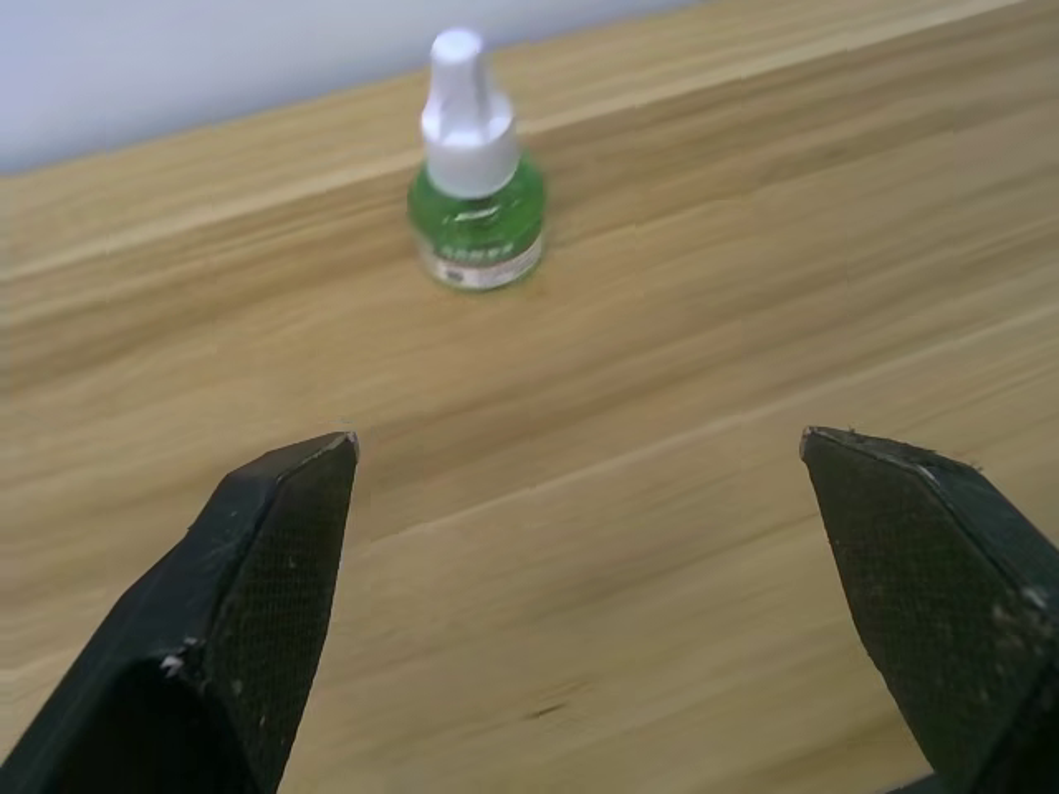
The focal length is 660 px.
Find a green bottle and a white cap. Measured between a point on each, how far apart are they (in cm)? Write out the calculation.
Green bottle: pixel (475, 194), depth ~ 19.1 cm
White cap: pixel (469, 119), depth ~ 17.6 cm
Gap across the image ~ 1.6 cm
Depth gap = 19.1 - 17.6 = 1.5 cm
Straight-line distance = sqrt(gap across the image**2 + depth gap**2) = sqrt(1.6**2 + 1.5**2) = 2.2 cm
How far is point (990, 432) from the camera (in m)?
0.191
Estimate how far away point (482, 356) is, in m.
0.213
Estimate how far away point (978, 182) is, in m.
0.239
